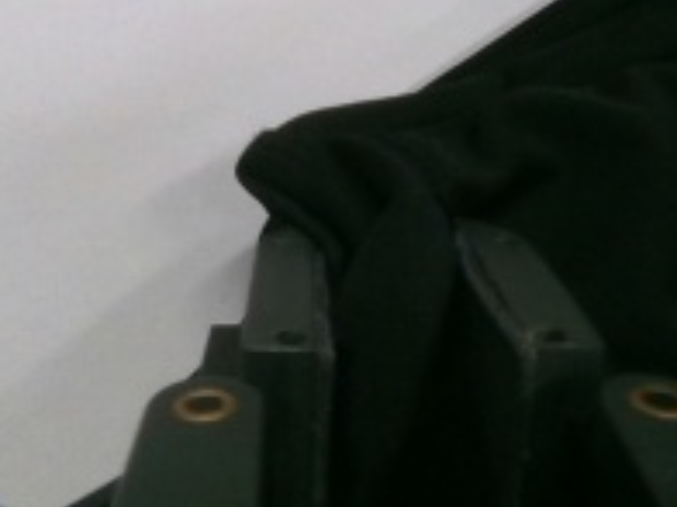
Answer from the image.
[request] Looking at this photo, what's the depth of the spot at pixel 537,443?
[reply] 3.0 inches.
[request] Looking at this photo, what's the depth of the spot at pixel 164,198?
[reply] 5.1 inches.
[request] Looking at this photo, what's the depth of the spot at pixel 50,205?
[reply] 4.9 inches.
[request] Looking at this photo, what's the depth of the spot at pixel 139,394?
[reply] 4.3 inches.
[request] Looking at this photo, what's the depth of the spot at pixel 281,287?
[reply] 3.5 inches.
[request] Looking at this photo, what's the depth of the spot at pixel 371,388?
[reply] 3.5 inches.
